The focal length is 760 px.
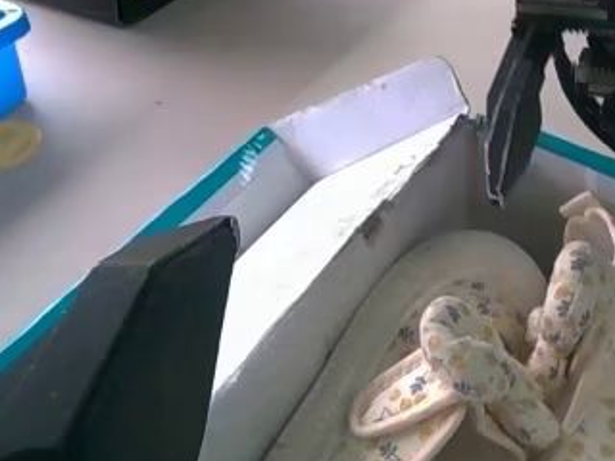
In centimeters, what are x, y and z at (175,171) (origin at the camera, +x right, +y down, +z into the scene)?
(-7.3, -3.3, 44.3)

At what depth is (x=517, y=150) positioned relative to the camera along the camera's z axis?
0.854 ft

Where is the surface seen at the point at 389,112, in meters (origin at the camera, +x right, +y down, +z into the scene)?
(0.037, -0.054, 0.344)

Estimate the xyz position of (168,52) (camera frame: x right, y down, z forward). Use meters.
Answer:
(-0.094, -0.122, 0.537)

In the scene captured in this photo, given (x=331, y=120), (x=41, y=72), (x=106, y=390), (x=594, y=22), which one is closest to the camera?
(x=106, y=390)

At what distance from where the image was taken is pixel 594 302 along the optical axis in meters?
0.27

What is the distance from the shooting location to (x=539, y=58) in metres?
0.26

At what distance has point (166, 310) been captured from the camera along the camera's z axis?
80 mm

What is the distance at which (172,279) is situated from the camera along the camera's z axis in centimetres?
8.3

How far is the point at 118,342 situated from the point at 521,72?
218 millimetres

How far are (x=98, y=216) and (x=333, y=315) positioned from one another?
0.18m

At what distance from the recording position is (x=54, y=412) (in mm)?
65

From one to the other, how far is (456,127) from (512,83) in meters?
0.06

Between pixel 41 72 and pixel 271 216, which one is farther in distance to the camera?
pixel 41 72

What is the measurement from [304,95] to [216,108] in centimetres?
5.6

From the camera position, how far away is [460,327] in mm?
253

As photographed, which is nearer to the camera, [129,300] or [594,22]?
[129,300]

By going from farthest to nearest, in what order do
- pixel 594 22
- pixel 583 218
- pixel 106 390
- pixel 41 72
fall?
pixel 41 72 > pixel 583 218 > pixel 594 22 > pixel 106 390

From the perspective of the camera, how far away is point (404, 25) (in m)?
0.55

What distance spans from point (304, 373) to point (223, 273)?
189mm

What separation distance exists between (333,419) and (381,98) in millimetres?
148

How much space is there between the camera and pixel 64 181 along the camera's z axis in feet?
1.46

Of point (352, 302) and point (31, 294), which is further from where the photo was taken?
point (31, 294)
